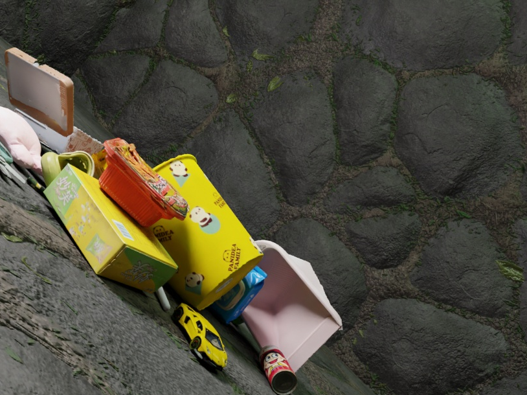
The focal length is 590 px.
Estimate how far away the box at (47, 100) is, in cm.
126.3
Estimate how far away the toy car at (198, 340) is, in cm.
99.0
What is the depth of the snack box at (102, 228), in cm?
99.5
